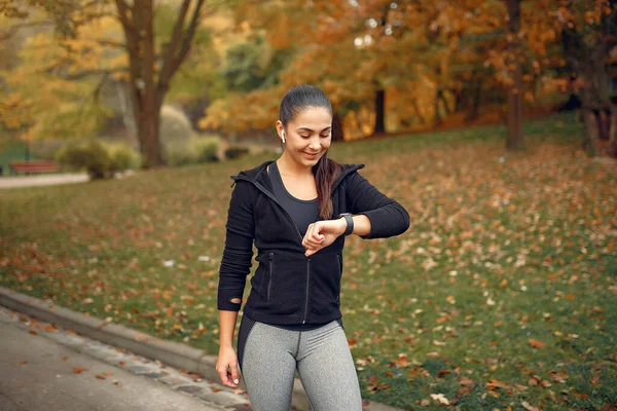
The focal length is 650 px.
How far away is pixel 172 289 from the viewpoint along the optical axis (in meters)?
9.18

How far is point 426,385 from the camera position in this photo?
5.45 metres

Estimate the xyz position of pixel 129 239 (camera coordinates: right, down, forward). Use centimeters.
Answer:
(-353, 68, 1271)

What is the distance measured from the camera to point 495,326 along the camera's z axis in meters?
6.91

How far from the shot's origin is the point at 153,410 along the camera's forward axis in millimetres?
5363

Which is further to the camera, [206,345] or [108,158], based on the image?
[108,158]

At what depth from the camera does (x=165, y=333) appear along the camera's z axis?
285 inches

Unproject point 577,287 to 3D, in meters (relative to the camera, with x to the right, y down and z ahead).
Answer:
(3.30, 1.00, 7.92)

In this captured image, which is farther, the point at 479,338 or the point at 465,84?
the point at 465,84

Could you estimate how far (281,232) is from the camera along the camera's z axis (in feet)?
8.64

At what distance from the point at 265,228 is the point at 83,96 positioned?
1315 inches

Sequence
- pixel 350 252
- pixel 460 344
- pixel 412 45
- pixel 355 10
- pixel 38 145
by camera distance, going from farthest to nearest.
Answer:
pixel 38 145
pixel 412 45
pixel 355 10
pixel 350 252
pixel 460 344

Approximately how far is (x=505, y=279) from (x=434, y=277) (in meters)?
0.96

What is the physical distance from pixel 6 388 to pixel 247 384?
3824 millimetres

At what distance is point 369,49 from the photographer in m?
23.0

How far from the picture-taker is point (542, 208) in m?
11.4

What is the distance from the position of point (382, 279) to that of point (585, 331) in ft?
10.6

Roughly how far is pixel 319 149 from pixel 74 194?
62.8 ft

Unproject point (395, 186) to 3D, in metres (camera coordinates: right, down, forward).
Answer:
(1.95, -0.43, 14.48)

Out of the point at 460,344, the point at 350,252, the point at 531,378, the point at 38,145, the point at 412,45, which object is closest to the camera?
the point at 531,378

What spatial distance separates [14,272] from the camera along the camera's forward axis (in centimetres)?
1026

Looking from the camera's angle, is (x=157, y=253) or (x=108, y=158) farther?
(x=108, y=158)

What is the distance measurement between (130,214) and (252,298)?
528 inches
